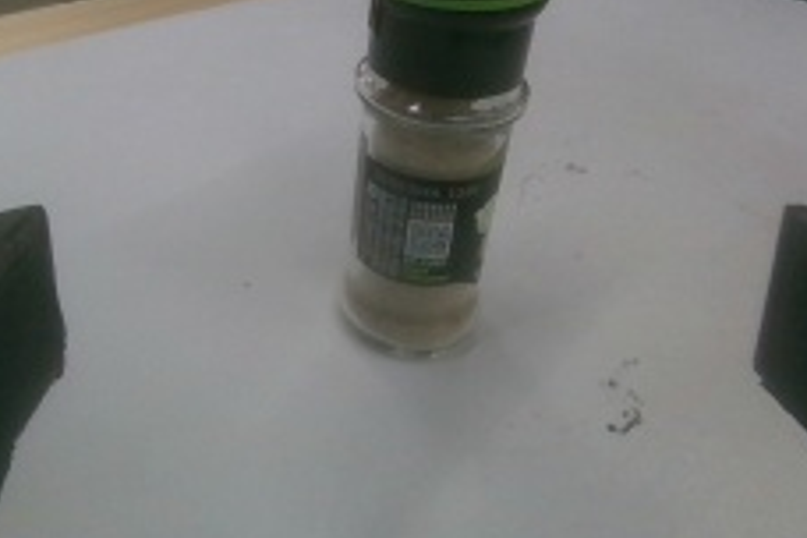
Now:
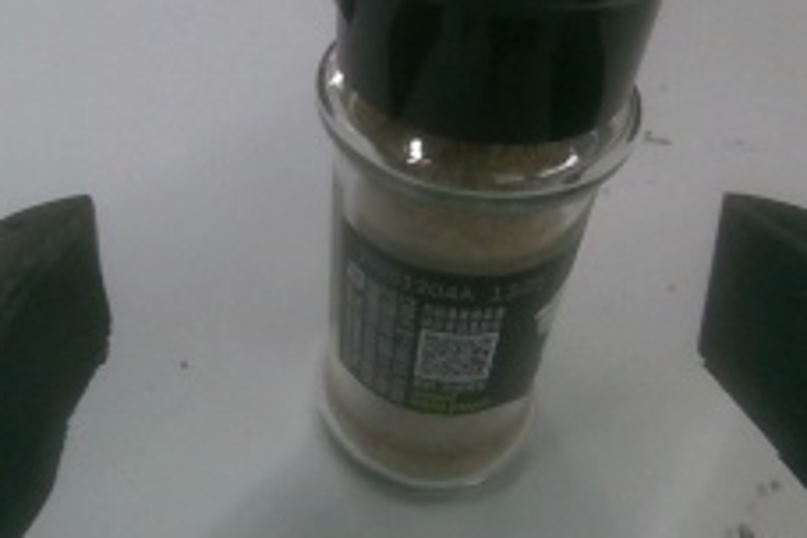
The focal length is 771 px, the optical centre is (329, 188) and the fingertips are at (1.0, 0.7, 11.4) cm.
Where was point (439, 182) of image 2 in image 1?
[422, 120]
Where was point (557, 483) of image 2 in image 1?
[495, 354]
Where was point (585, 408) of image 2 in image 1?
[516, 317]
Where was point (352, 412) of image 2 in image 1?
[363, 298]
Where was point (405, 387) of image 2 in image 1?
[398, 265]
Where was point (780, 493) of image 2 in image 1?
[637, 366]
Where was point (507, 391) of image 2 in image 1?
[461, 274]
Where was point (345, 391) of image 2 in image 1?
[359, 282]
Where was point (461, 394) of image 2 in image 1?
[432, 268]
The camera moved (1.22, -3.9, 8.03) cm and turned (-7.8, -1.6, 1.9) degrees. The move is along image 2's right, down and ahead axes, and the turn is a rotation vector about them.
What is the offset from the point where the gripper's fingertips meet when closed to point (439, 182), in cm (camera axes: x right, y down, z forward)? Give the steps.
In image 1: (422, 120)
Lens distortion: small
Without the rotation = (422, 120) rotated by (7.8, 1.6, -1.9) degrees = (442, 8)
Shift in y = 8 − 182 = -174 px
Pixels from centre = 8 − 188 = -180 px
Depth = (focal length × move down − pixels from centre × move ahead) ÷ shift = (771 × (-3.9) − (-180) × 8.03) ÷ (-174) = (-3006.9 − (-1445.4)) ÷ (-174) = -1561.5 ÷ (-174) = 9.0 cm
Right of the camera = (x − centre x) × depth ÷ focal length = (439 − 329) × 9.0 ÷ 771 = 1.3 cm
Down from the camera = (y − centre y) × depth ÷ focal length = (182 − 188) × 9.0 ÷ 771 = -0.1 cm
From the fingertips = (right, down, depth) − fingertips = (1.3, -0.1, 9.0) − (1.0, 0.7, 11.4) = (0.3, -0.8, -2.4) cm
Would the fingertips close on that exact spot? maybe
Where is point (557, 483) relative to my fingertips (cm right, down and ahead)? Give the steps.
In image 1: (495, 354)
Lens distortion: small
Without the rotation = (495, 354) rotated by (7.8, 1.6, -1.9) degrees = (518, 242)
Shift in y = 242 − 483 = -241 px
Pixels from centre = 242 − 188 = 54 px
Depth = (focal length × move down − pixels from centre × move ahead) ÷ shift = (771 × (-3.9) − 54 × 8.03) ÷ (-241) = (-3006.9 − 433.62) ÷ (-241) = -3440.52 ÷ (-241) = 14.3 cm
Right of the camera = (x − centre x) × depth ÷ focal length = (557 − 329) × 14.3 ÷ 771 = 4.2 cm
Down from the camera = (y − centre y) × depth ÷ focal length = (483 − 188) × 14.3 ÷ 771 = 5.5 cm
From the fingertips = (right, down, depth) − fingertips = (4.2, 5.5, 14.3) − (1.0, 0.7, 11.4) = (3.2, 4.8, 2.9) cm
Would the fingertips close on that exact spot? no
